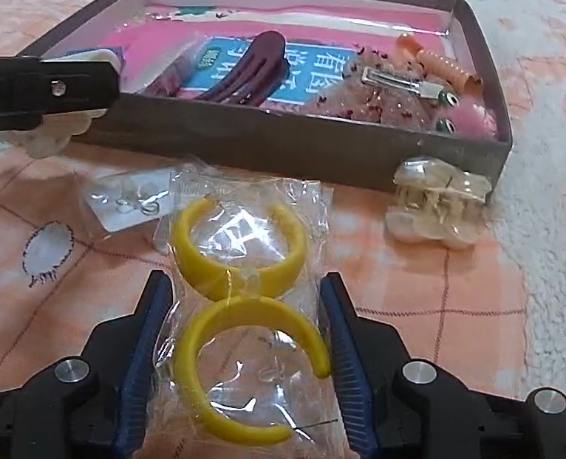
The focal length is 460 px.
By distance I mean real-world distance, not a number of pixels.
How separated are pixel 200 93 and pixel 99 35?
5.34 inches

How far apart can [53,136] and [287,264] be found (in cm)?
12.9

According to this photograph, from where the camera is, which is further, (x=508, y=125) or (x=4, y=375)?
(x=508, y=125)

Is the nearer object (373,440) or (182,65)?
(373,440)

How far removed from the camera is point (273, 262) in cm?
12.3

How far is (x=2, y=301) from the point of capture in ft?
0.53

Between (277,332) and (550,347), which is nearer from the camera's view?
(277,332)

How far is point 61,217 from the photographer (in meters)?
0.20

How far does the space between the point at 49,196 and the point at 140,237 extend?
0.06m

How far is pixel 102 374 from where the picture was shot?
0.254 ft

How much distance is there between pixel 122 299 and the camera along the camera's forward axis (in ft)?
0.55

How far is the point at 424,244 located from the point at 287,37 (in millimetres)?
223

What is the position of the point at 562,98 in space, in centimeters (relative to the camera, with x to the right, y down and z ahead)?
(21.3, -9.0, 28.4)

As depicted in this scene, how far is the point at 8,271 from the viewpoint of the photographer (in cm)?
17.2

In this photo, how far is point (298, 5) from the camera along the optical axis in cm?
37.2

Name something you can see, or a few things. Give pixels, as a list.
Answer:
- bagged yellow hoops (239, 316)

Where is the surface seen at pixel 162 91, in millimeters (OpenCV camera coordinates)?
(-73, -83, 261)

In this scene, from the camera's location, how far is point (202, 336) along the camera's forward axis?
0.331 ft
